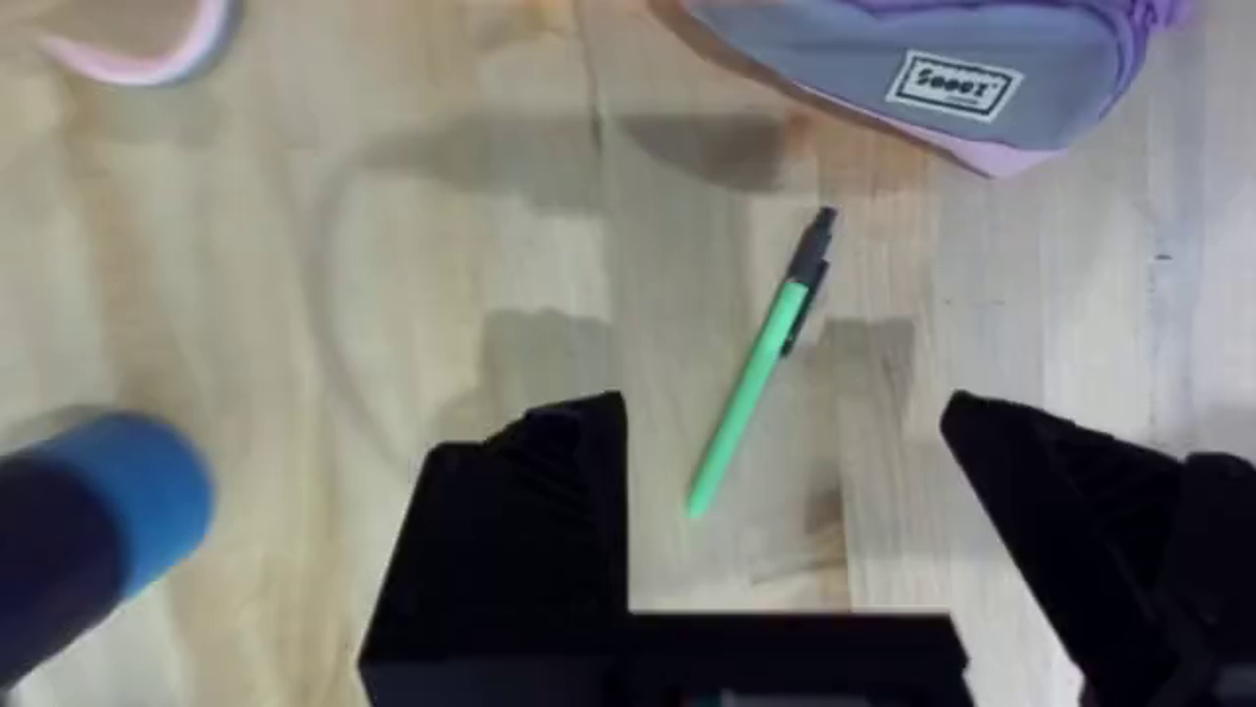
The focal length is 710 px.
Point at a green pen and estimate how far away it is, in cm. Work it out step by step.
Position in the image: (756, 374)
Edges: (695, 517), (833, 209)
Size in the image = √((833 − 695)² + (517 − 209)²) = 338 px
Actual size ≈ 14.7 cm
Distance from the camera = focal length × actual size / size in the image = 710 × 14.7 / 338 = 30.9 cm
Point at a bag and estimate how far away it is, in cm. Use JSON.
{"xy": [923, 69], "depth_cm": 24.3}
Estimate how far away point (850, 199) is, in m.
0.304
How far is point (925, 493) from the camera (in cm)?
32.6
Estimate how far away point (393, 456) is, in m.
0.326
